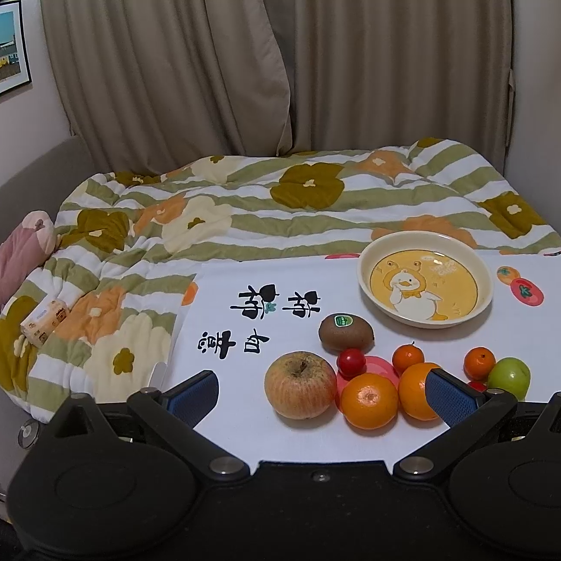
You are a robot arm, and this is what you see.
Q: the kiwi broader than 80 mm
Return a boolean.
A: false
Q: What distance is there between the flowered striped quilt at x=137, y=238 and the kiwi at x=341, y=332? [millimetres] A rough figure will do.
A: 918 mm
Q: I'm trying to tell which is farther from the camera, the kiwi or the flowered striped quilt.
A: the flowered striped quilt
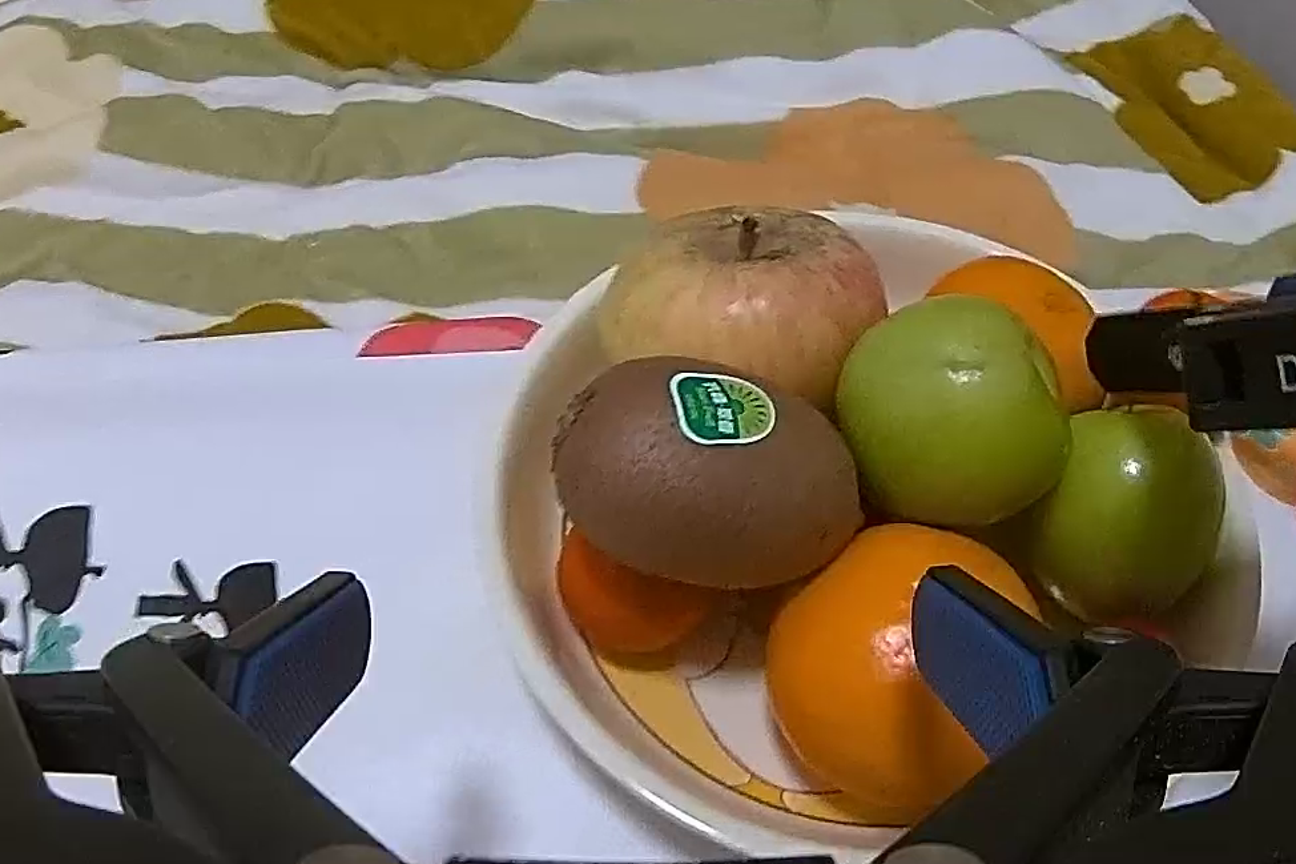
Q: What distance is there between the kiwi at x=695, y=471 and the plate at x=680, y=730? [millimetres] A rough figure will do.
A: 71 mm
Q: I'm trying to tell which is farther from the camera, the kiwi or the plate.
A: the plate
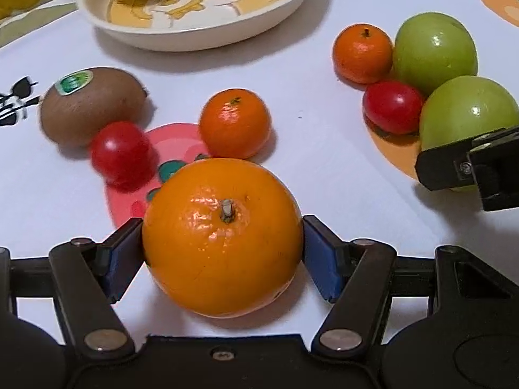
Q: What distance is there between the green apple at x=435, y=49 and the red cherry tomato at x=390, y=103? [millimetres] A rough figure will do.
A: 39 mm
